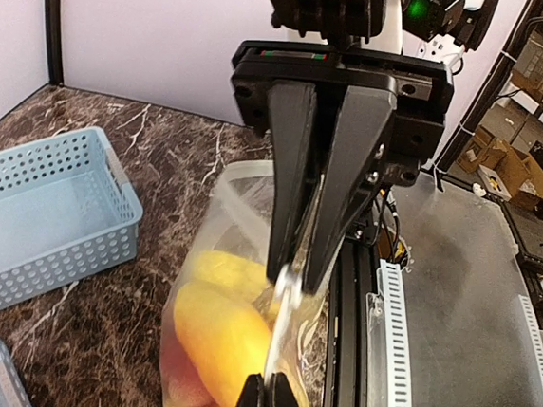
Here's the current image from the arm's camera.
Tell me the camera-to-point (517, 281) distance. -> 56.5 cm.
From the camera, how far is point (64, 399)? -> 24.8 cm.
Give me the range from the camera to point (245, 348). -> 16.1 cm.
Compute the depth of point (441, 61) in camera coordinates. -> 40.3 cm.
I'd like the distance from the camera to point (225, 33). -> 60.5 cm.
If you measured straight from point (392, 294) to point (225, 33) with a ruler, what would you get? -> 57.9 cm.
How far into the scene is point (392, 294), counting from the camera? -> 46.1 cm.
